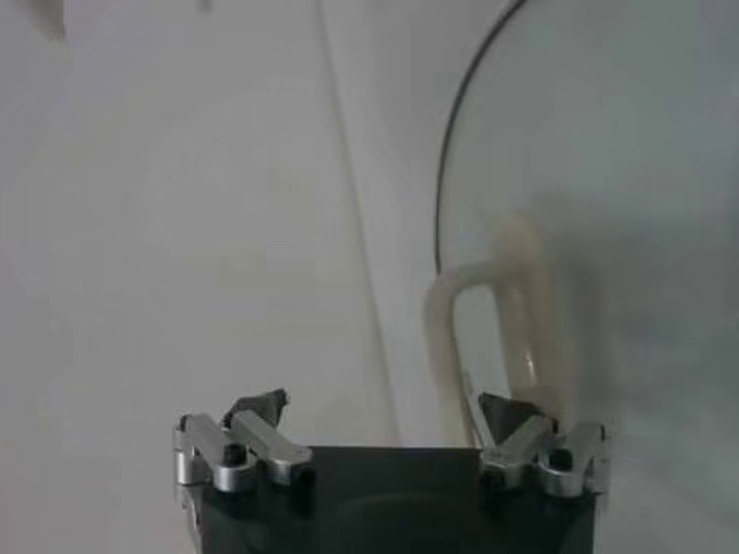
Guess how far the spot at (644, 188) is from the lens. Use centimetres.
Approx. 16.6 cm
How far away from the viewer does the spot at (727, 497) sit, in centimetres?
Approx. 16.3 cm
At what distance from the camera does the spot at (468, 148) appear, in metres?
Approx. 0.267 m
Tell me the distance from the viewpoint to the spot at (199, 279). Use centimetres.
Approx. 50.9 cm
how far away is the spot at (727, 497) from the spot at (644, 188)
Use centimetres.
Approx. 10.5 cm
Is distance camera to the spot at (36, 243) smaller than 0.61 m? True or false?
True
